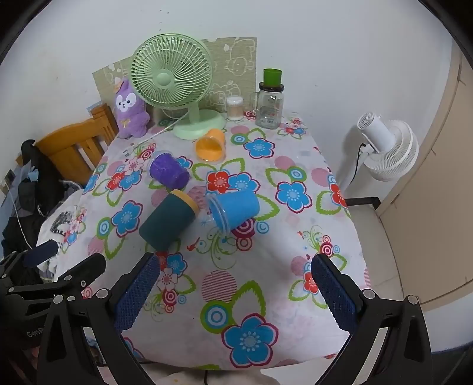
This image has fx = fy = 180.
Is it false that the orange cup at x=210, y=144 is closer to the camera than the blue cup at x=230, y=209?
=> Yes.
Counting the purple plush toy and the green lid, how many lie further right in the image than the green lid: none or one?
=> None.
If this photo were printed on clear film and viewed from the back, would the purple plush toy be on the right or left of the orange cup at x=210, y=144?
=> Right.
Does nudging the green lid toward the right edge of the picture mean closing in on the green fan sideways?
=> No.
